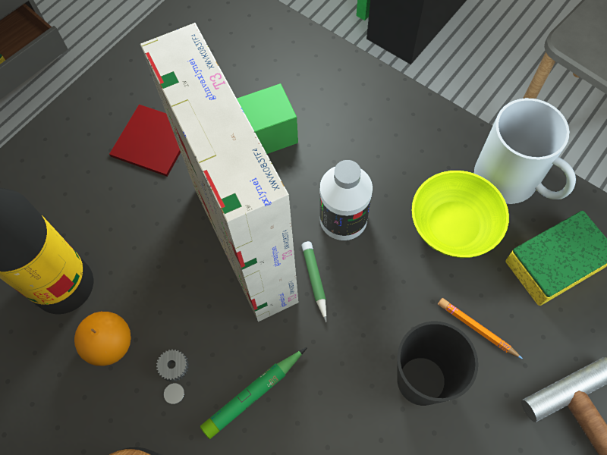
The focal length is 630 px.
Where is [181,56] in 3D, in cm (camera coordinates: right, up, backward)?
(-11.0, 15.4, -57.3)

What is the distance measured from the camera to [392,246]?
806mm

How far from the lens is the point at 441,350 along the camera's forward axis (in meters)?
0.706

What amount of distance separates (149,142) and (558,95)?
1.375 metres

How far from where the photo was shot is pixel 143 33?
37.64 inches

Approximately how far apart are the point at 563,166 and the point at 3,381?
27.61 inches

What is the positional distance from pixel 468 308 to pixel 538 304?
0.084 m

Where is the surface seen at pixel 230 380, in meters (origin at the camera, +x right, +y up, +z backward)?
(-0.085, -0.178, -0.740)

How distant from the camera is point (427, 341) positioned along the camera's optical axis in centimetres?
69.6

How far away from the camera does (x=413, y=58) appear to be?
1871mm

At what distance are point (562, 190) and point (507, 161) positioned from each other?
0.084 m

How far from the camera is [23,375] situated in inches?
29.42

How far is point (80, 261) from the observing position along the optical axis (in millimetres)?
754

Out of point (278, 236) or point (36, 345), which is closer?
point (278, 236)

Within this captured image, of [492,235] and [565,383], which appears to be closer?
[565,383]

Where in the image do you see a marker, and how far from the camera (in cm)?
(249, 396), 71.4 cm

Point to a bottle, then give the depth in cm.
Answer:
(344, 200), 72.5 cm

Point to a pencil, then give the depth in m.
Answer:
(477,327), 0.750 m

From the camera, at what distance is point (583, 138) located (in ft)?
5.808

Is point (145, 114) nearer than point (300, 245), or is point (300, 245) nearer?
point (300, 245)
